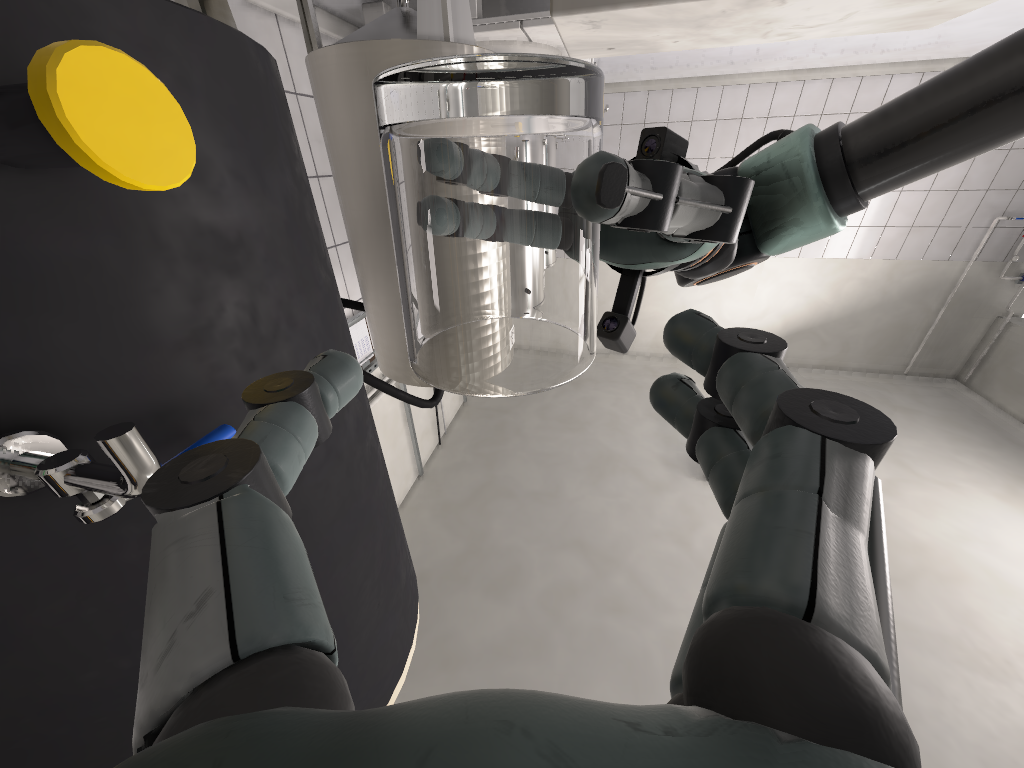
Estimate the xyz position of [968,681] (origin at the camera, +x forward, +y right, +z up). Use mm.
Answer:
(1857, 2272, -1481)

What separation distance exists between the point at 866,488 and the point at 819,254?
521.5 centimetres

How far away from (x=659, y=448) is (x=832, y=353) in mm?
2820

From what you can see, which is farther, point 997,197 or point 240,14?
point 997,197

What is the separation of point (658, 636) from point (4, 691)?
8.023 ft

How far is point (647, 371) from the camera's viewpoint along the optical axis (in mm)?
4606

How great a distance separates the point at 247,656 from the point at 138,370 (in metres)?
0.33

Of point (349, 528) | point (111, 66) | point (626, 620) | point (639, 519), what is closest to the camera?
point (111, 66)

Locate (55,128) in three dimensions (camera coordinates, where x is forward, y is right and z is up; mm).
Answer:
(162, -198, 111)

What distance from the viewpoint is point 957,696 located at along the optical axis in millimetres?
1807

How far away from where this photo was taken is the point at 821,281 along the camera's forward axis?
406.6 cm

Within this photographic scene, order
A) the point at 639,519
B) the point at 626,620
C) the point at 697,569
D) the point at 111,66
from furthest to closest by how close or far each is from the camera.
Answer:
the point at 639,519, the point at 697,569, the point at 626,620, the point at 111,66

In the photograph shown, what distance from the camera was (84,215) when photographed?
0.23 meters

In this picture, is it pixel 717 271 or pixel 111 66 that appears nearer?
pixel 111 66

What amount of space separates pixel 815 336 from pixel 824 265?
831 mm

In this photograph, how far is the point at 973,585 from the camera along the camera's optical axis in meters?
2.26

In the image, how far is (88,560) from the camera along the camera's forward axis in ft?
0.93

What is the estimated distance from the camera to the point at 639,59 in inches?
109.35

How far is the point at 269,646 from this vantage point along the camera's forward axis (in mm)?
48

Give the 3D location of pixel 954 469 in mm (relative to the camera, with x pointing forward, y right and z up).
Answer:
(3072, 3644, -704)

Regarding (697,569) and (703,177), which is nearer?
(703,177)

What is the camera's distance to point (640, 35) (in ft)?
1.32

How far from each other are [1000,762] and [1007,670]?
0.52 meters
